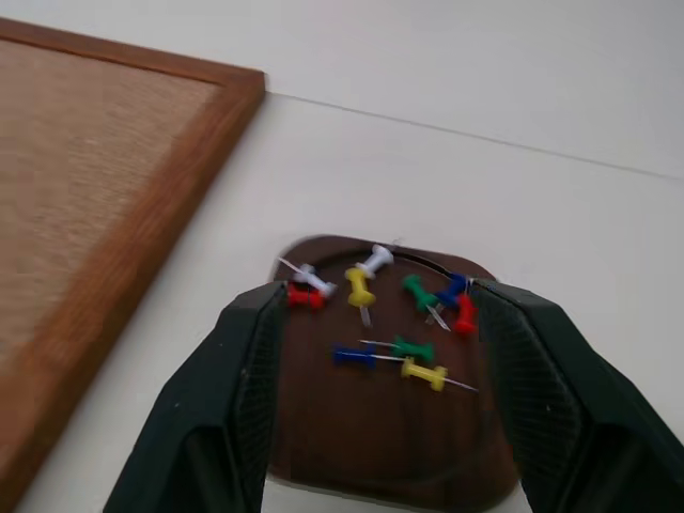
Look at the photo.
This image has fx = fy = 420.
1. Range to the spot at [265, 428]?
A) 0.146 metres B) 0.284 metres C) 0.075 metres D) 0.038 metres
C
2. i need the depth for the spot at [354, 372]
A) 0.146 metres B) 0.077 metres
A
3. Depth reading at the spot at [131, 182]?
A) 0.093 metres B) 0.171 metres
B
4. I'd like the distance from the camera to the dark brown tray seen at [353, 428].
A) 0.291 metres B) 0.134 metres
B
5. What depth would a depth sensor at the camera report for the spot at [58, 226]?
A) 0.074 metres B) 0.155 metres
B
